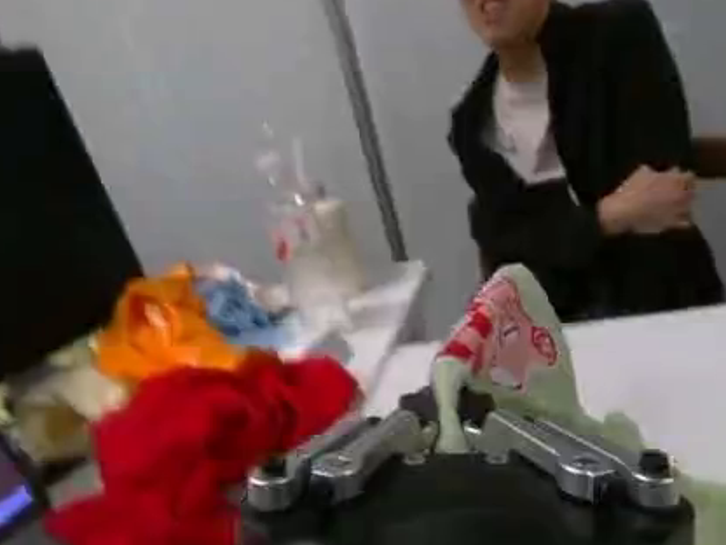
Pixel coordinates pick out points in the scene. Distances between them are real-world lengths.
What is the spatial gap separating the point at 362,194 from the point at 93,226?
50.99 inches

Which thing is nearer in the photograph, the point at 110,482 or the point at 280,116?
the point at 110,482

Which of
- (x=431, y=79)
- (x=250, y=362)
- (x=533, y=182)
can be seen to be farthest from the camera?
(x=431, y=79)

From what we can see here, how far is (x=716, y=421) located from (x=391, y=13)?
5.237 feet

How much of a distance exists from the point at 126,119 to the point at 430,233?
1.153 meters

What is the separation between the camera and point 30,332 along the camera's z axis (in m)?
0.652

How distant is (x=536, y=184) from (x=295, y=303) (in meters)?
0.564

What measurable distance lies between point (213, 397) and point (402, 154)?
4.823ft

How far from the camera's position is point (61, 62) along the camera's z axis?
6.851ft

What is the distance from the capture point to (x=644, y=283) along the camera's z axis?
88.4 cm

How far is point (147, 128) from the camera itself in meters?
2.087

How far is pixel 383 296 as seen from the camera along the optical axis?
0.818 meters

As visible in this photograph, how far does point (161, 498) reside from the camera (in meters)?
0.410

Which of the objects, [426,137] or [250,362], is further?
[426,137]

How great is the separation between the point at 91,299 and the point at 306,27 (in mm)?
1362

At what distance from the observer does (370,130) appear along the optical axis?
1.850 meters

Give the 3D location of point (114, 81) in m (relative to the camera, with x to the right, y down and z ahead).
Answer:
(-0.860, -0.667, 2.059)

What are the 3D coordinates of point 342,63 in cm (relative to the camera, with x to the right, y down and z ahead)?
(-5.9, -65.2, 179.4)

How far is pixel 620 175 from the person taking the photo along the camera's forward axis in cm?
94.1

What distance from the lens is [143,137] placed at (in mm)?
2106

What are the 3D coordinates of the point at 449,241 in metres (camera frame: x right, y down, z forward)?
(0.292, -0.103, 1.913)

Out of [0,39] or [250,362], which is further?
[0,39]

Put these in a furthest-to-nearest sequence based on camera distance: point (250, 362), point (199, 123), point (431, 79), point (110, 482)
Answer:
point (199, 123) → point (431, 79) → point (250, 362) → point (110, 482)
